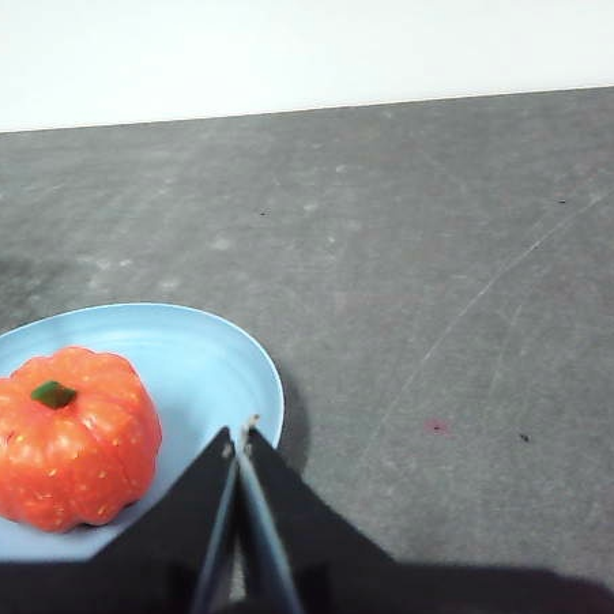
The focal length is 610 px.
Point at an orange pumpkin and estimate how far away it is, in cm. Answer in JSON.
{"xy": [66, 429], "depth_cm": 23.7}
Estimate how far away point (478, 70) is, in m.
0.66
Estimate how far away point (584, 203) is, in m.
0.44
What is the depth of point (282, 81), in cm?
72.0
